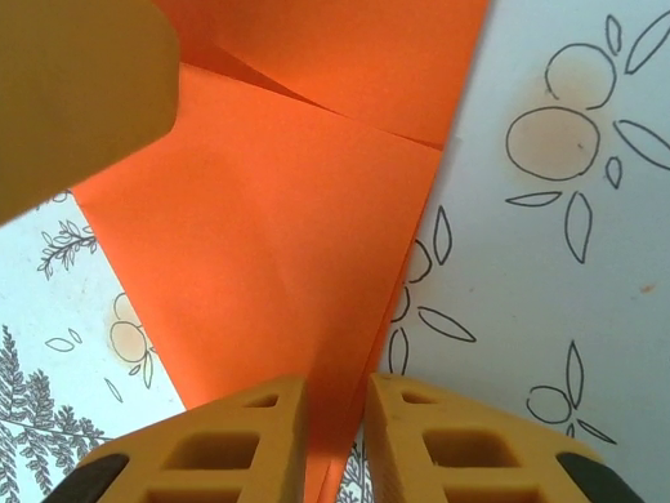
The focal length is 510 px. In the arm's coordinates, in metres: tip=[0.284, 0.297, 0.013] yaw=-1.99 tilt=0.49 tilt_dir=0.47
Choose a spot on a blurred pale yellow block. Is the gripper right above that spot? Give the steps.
Blurred pale yellow block: at (41, 59)
Spot straight below the gripper: (340, 398)
Offset right in the image ~ -0.013 m
Offset up in the image ~ 0.056 m
Image right, in the arm's axes = (cos(yaw), sin(yaw)) = (cos(-1.99), sin(-1.99)) = (-0.407, -0.913)
Image up, in the arm's axes = (-sin(yaw), cos(yaw)) = (0.913, -0.407)
Move = offset right * image right + offset up * image up = -0.013 * (-0.407, -0.913) + 0.056 * (0.913, -0.407) = (0.056, -0.011) m
Goal = tip + move = (0.284, 0.297) + (0.056, -0.011) = (0.340, 0.286) m
Length of the move = sqrt(0.056**2 + (-0.011)**2) = 0.057 m
Lined up (within 0.02 m)? 0.057 >= 0.02, so no
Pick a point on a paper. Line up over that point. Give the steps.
Paper: at (298, 227)
Spot straight below the gripper: (340, 398)
Offset right in the image ~ -0.008 m
Offset up in the image ~ 0.032 m
Image right, in the arm's axes = (cos(yaw), sin(yaw)) = (cos(-1.99), sin(-1.99)) = (-0.407, -0.913)
Image up, in the arm's axes = (-sin(yaw), cos(yaw)) = (0.913, -0.407)
Move = offset right * image right + offset up * image up = -0.008 * (-0.407, -0.913) + 0.032 * (0.913, -0.407) = (0.032, -0.006) m
Goal = tip + move = (0.284, 0.297) + (0.032, -0.006) = (0.316, 0.291) m
Length of the move = sqrt(0.032**2 + (-0.006)**2) = 0.033 m
Lined up before moving (within 0.02 m)? 0.033 >= 0.02, so no
